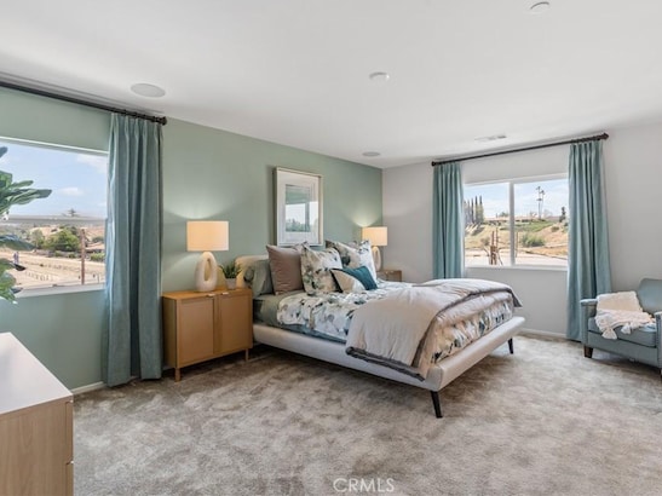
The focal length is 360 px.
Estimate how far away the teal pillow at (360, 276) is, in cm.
398.0
